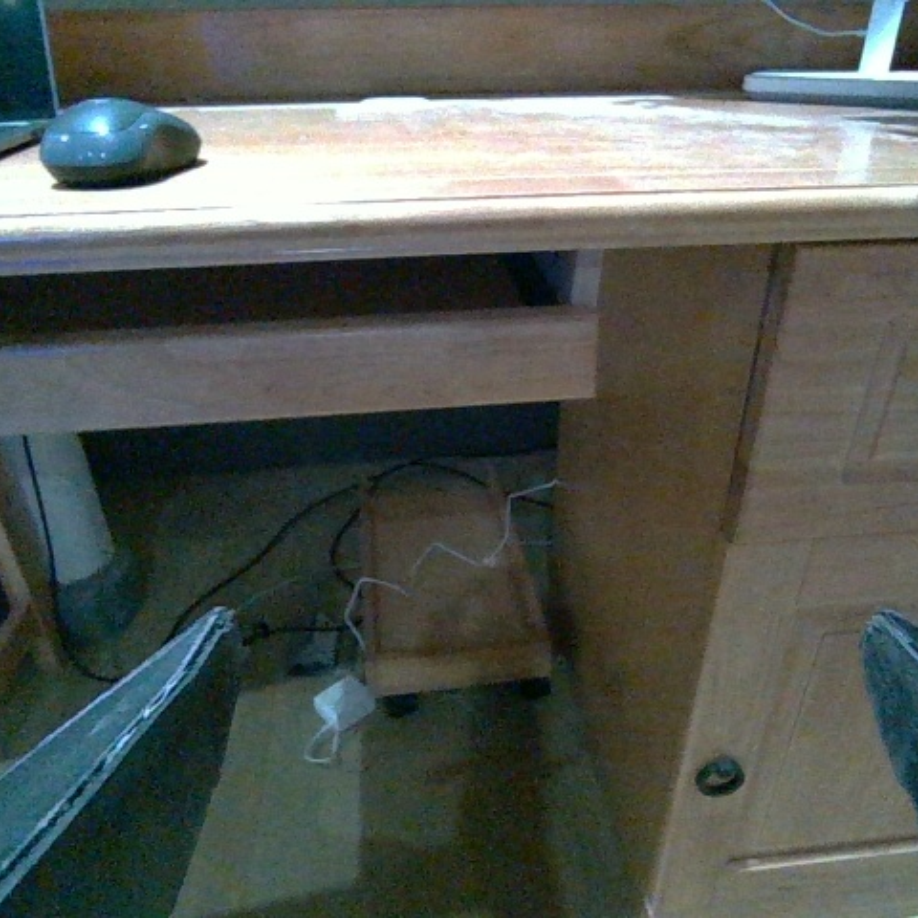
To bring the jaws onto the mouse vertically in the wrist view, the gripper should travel 2 cm up.
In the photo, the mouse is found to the left of the gripper.
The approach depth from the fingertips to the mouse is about 32 cm.
